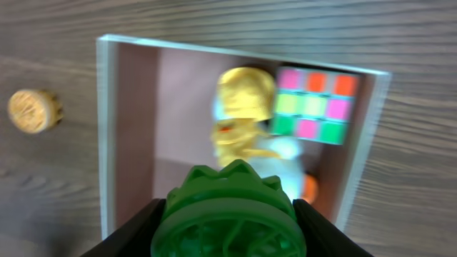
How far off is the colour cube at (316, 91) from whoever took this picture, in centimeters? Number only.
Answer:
17.8
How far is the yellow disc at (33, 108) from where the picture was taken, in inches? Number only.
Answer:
10.7
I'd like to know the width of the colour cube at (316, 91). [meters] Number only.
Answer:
0.058
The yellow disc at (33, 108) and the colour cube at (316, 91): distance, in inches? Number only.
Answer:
12.3
